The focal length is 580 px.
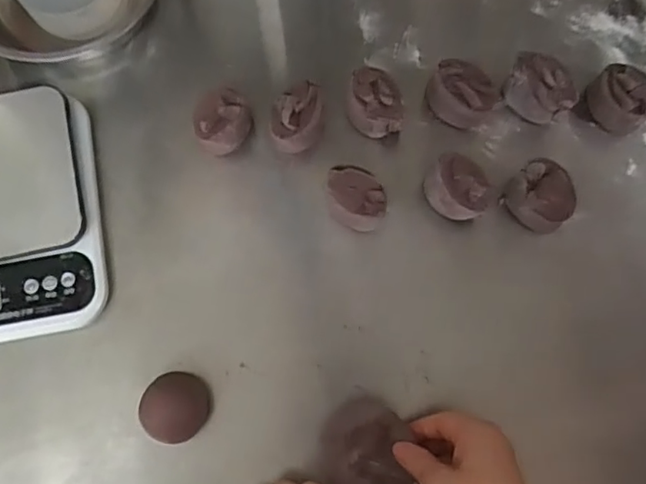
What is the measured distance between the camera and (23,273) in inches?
18.08

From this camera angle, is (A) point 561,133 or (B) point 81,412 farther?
(A) point 561,133

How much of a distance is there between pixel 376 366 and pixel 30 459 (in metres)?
0.28

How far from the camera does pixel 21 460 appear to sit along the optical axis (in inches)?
17.97

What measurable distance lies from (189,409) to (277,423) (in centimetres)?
7.0

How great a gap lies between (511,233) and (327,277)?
0.16 m

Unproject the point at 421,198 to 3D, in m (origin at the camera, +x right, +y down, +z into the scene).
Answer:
(0.083, -0.037, 0.497)

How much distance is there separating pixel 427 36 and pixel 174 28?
23.4cm

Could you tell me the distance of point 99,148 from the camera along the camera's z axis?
1.664 feet

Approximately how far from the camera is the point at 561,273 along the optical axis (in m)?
0.49

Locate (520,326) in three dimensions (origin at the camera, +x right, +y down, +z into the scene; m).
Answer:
(0.165, 0.070, 0.488)

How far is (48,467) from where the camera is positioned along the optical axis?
17.91 inches

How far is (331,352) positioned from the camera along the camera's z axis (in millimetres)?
474

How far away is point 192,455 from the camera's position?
45.4 cm

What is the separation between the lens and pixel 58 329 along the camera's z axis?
461mm

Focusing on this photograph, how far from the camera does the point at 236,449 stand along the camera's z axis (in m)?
0.46

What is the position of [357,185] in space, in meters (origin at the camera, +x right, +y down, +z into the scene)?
(0.027, -0.043, 0.450)

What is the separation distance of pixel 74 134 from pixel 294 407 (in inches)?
11.28

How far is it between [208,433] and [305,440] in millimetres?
77

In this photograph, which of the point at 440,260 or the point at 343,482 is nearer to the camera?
the point at 343,482
